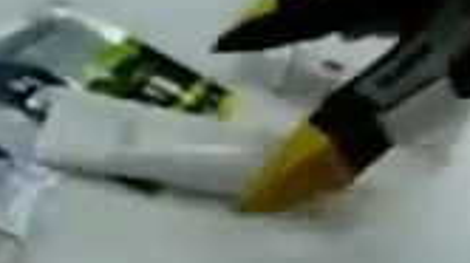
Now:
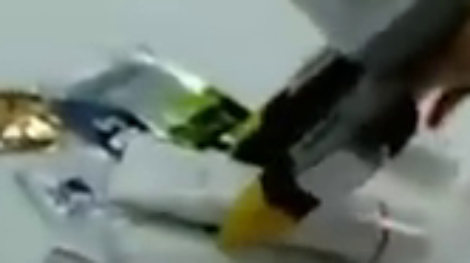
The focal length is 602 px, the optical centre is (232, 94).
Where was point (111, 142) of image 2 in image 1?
[28, 103]
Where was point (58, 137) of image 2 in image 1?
out of view
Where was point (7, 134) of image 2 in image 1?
out of view
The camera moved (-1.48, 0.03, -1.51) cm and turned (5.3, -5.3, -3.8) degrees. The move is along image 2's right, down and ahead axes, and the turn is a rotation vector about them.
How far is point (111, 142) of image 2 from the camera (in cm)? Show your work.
Match in image 1: (28, 103)
Lens distortion: too large to triangulate
Depth ≈ 36.4 cm
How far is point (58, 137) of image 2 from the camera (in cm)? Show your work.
Match in image 1: out of view, so can't triangulate
Depth ≈ 35.3 cm
